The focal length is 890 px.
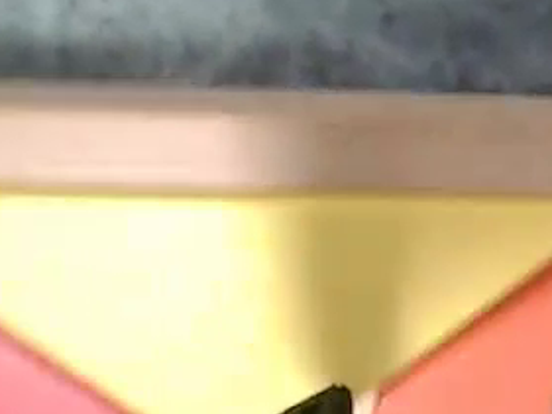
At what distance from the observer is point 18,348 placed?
0.139m

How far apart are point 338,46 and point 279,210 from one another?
0.91 inches

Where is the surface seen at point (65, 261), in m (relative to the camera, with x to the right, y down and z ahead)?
(-0.029, 0.008, 0.130)

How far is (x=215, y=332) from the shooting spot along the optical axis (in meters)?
0.133

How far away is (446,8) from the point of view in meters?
0.114

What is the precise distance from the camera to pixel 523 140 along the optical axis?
4.33 inches

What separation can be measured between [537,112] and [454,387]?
1.81 inches

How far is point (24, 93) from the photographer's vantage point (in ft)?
0.401

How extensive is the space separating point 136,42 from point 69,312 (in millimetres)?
41

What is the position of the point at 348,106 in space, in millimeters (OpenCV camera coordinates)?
(9, -13, 113)

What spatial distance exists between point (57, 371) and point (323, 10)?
0.068 metres

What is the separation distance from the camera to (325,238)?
0.400 feet

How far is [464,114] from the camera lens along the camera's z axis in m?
0.110

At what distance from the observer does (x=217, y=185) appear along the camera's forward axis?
121 mm
